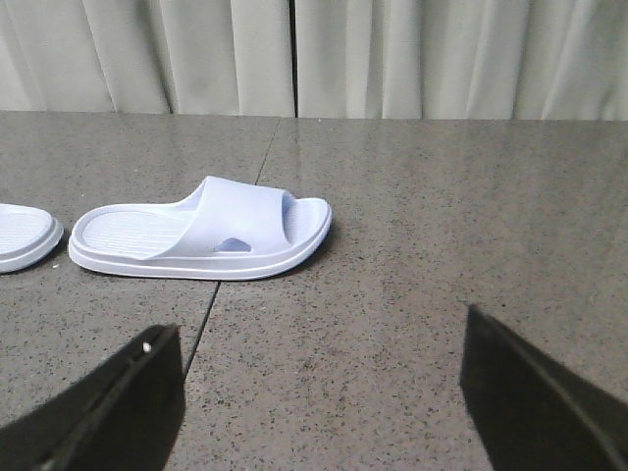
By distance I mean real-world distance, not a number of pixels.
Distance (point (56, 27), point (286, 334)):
24 inches
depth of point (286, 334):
15 inches
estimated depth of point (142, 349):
4 inches
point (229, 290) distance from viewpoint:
16 inches
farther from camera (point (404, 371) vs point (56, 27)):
point (56, 27)
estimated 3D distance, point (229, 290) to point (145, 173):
10 inches
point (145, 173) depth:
24 inches
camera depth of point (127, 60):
28 inches
